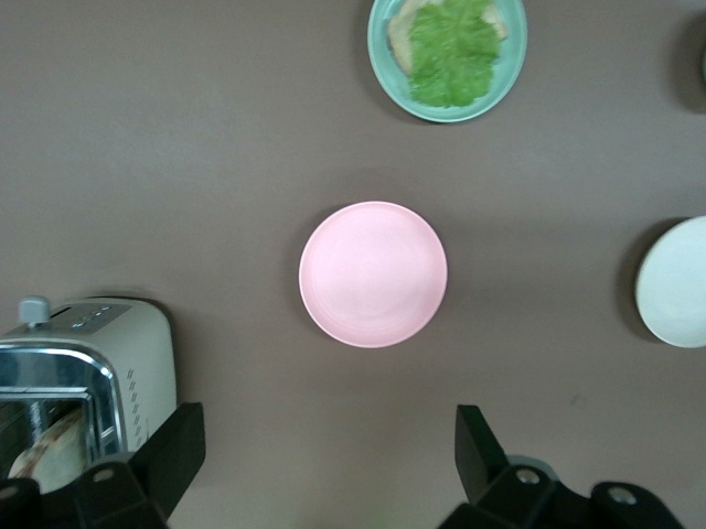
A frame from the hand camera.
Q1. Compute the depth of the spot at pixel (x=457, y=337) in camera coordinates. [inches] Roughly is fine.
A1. 25 inches

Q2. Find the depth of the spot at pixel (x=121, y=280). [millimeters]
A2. 560 millimeters

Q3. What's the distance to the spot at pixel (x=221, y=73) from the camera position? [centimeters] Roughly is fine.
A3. 52 centimeters

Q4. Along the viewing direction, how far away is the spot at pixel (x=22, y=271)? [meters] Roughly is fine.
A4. 0.54 meters

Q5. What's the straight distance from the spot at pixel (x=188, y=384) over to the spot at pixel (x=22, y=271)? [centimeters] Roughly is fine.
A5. 26 centimeters

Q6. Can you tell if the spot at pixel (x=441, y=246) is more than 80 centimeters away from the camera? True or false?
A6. False

